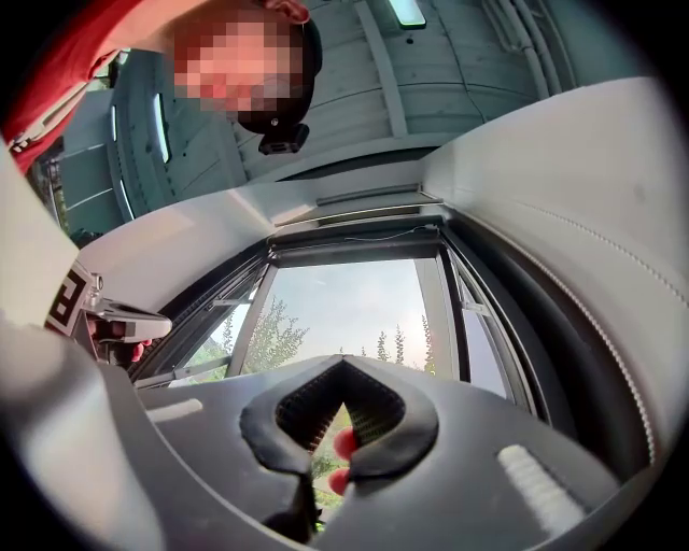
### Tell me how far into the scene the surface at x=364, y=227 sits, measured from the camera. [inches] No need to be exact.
21 inches.

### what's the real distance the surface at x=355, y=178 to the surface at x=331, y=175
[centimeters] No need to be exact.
18 centimeters.

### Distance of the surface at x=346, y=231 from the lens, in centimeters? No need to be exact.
56 centimeters.

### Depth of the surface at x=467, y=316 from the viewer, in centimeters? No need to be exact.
32 centimeters.

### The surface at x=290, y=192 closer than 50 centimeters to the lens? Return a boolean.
False

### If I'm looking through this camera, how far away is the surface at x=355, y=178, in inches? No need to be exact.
41 inches.

